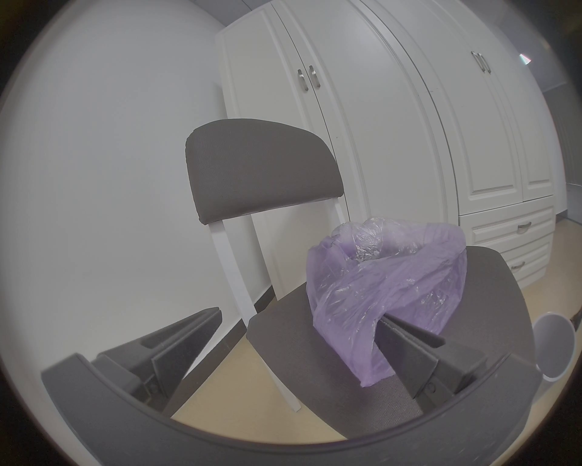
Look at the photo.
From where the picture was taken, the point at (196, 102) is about 53.7 centimetres away.
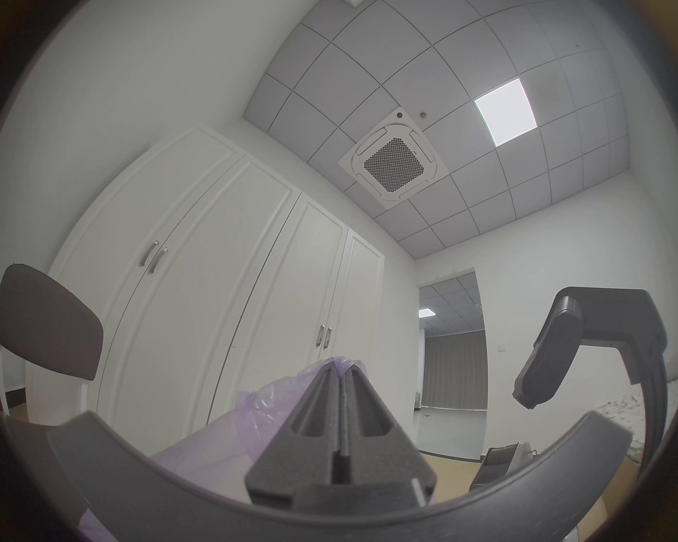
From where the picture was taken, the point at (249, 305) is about 68.3 centimetres away.
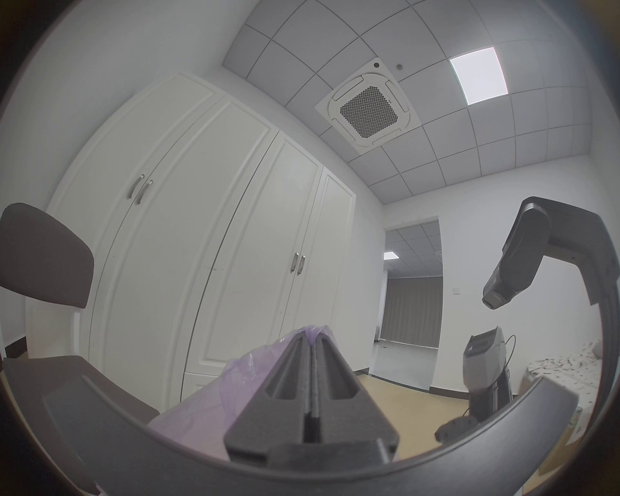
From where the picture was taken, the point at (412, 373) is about 210.5 centimetres away.
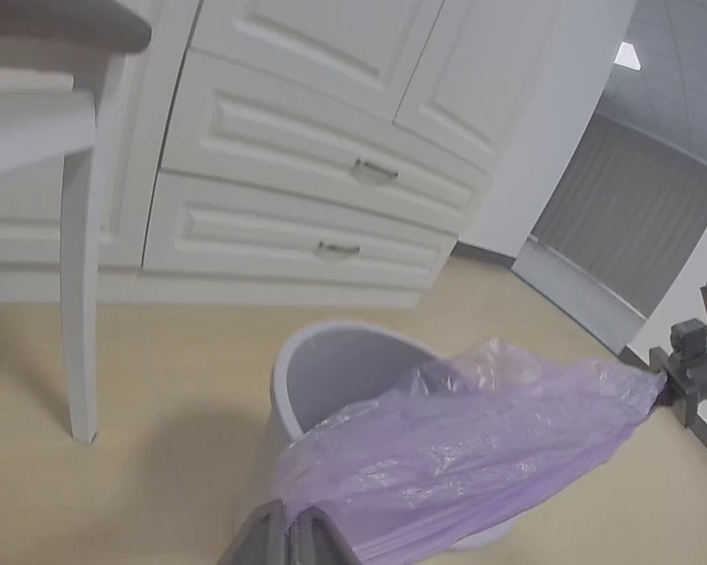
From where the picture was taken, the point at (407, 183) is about 78.4 centimetres away.
